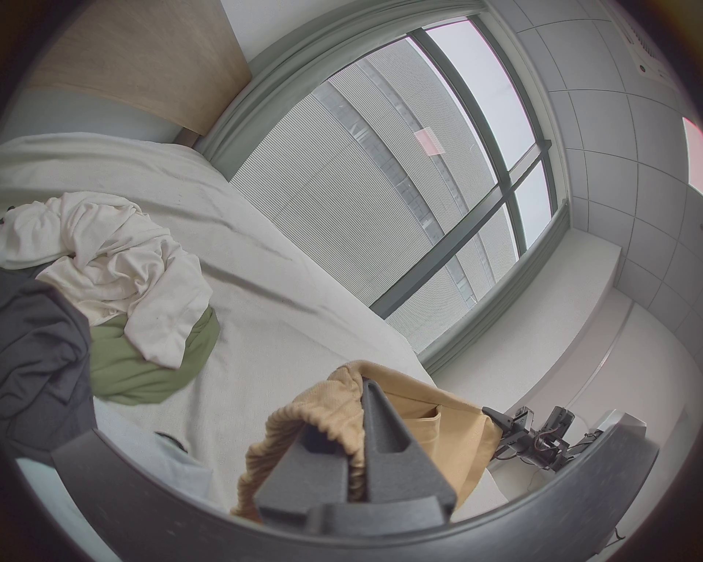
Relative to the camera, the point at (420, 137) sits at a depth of 1.01 m.
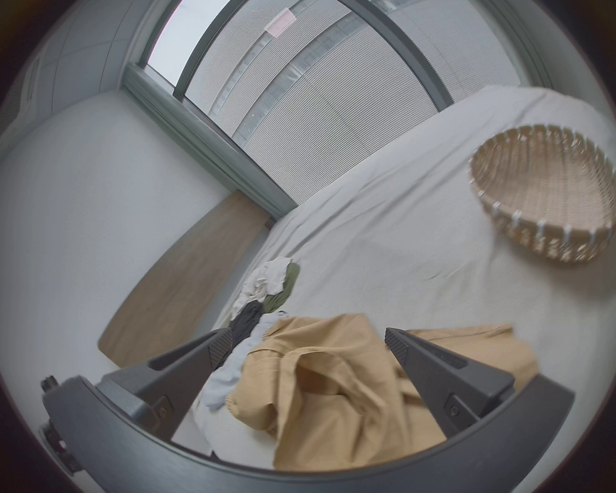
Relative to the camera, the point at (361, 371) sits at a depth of 0.17 m.
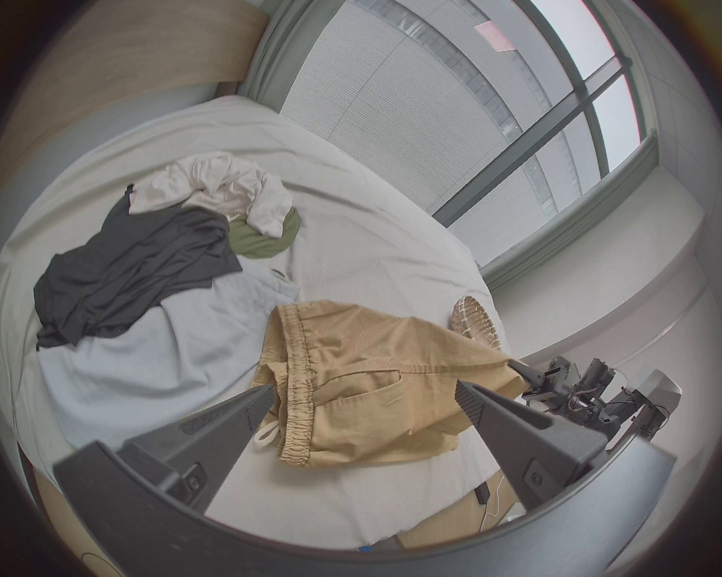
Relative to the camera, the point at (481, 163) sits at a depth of 1.10 m.
